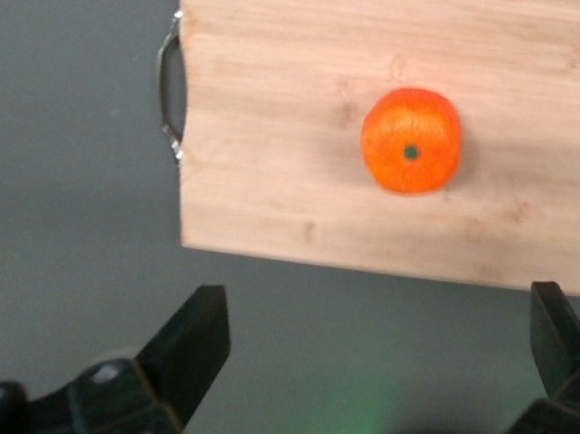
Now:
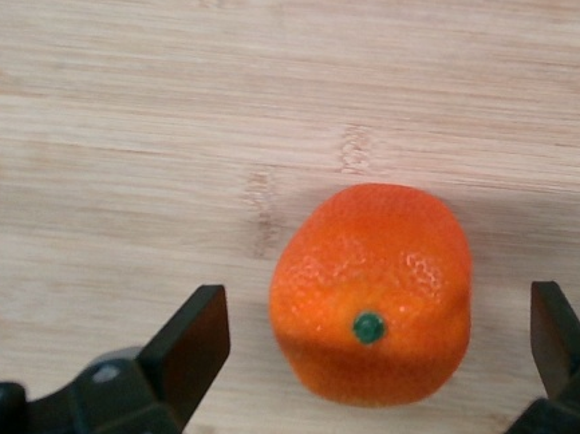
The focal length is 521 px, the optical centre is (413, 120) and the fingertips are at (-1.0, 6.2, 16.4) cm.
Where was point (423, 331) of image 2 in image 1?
[437, 155]
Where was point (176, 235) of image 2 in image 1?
[296, 114]
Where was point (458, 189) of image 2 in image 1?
[455, 91]
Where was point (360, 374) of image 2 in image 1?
[406, 175]
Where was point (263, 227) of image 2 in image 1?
[345, 111]
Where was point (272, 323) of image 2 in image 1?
[362, 153]
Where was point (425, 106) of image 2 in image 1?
[438, 46]
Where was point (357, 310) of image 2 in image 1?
[405, 145]
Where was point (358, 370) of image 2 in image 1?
[405, 173]
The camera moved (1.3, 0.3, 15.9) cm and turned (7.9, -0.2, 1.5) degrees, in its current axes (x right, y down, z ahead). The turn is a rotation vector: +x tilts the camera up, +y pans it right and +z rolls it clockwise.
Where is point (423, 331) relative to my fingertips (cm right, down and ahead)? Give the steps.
Match in image 1: (437, 155)
Lens distortion: small
Corrected for the turn = (437, 155) rotated by (-7.9, 0.2, -1.5) degrees = (441, 228)
Parallax in y = 228 - 331 = -103 px
Pixels from centre = 228 - 120 = 108 px
Depth = (focal length * move down - pixels from centre * move ahead) / parallax = (521 * 0.3 - 108 * 15.9) / (-103) = (156.3 - 1717.2) / (-103) = -1560.9 / (-103) = 15.2 cm
Right of the camera = (x - centre x) * depth / focal length = (423 - 413) * 15.2 / 521 = 0.3 cm
Down from the camera = (y - centre y) * depth / focal length = (331 - 120) * 15.2 / 521 = 6.2 cm
From the fingertips = (right, down, depth) - fingertips = (0.3, 6.2, 15.2) - (-1.0, 6.2, 16.4) = (1.3, 0.0, -1.2) cm
Between the fingers? yes
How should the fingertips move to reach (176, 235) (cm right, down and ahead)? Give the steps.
Match in image 1: (296, 114)
Lens distortion: small
Corrected for the turn = (296, 114) rotated by (-7.9, 0.2, -1.5) degrees = (298, 189)
Parallax in x = 298 - 176 = 122 px
Pixels from centre = 298 - 413 = -115 px
Depth = (focal length * move right - pixels from centre * move ahead) / parallax = (521 * 1.3 - (-115) * 15.9) / 122 = (677.3 - (-1828.5)) / 122 = 2505.8 / 122 = 20.5 cm
Right of the camera = (x - centre x) * depth / focal length = (176 - 413) * 20.5 / 521 = -9.3 cm
Down from the camera = (y - centre y) * depth / focal length = (235 - 120) * 20.5 / 521 = 4.5 cm
From the fingertips = (right, down, depth) - fingertips = (-9.3, 4.5, 20.5) - (-1.0, 6.2, 16.4) = (-8.3, -1.7, 4.1) cm
Between the fingers? no
